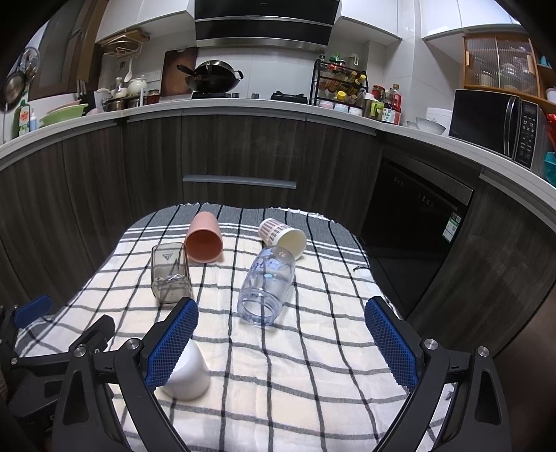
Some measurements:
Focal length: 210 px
Measured in 3D, the distance from point (397, 160) to point (147, 152) is 1228 mm.
The camera's distance to point (316, 57) comes out to 1092 mm.
Seen from the camera, point (147, 152) lies at a depth of 902 mm.
As the crow flies, point (137, 214) to point (355, 275) is 1257 mm.
Taking point (355, 275) as the reference, point (397, 160) is farther away by 379 mm.
The 3D distance between point (332, 395) and point (316, 57) comes to 1730 mm.
The range from the camera to point (206, 318) is 290 mm.
